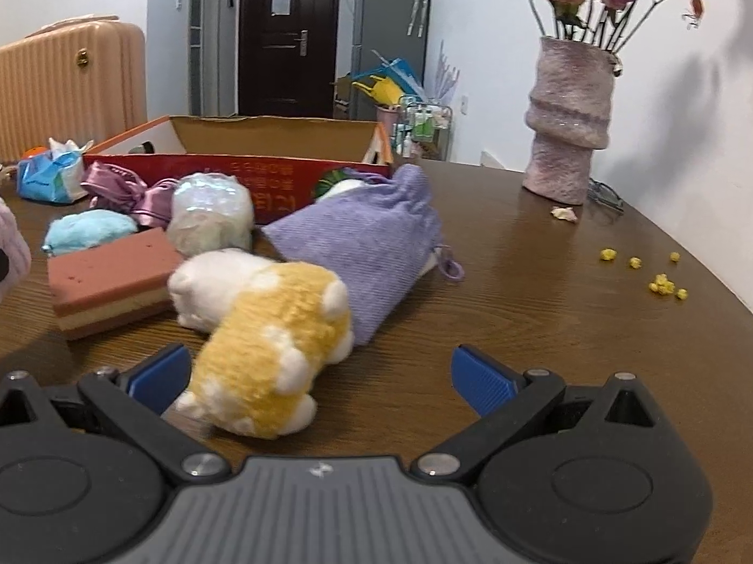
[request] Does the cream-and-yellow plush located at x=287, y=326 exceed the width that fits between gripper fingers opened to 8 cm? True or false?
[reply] False.
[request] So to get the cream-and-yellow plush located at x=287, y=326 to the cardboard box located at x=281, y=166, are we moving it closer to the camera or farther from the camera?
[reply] farther
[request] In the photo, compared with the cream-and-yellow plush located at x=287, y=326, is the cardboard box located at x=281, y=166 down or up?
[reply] up
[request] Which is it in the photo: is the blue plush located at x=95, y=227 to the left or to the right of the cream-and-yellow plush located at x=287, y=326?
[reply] left
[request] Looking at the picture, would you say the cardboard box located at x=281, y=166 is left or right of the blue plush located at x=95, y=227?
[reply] right
